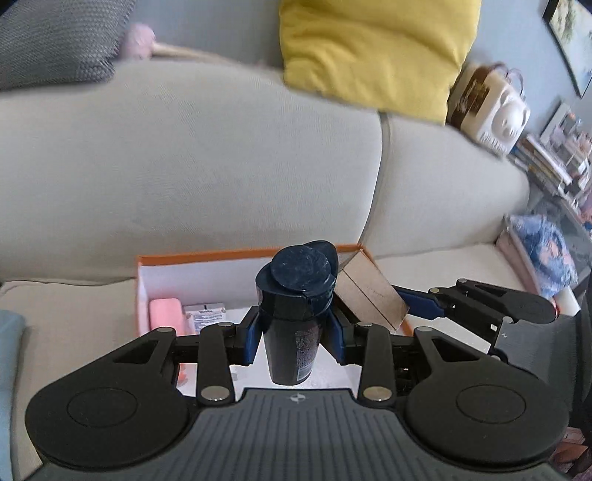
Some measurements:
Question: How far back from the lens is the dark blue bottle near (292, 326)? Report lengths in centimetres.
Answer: Approx. 11.2 centimetres

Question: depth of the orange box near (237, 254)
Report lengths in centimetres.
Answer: Approx. 30.0 centimetres

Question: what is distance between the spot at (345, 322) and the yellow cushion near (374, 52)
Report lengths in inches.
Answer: Approx. 17.1 inches

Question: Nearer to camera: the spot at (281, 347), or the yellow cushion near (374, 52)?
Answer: The spot at (281, 347)

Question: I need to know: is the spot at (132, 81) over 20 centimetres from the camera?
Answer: Yes

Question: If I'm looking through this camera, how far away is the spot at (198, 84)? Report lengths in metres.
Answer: Approx. 0.280 metres

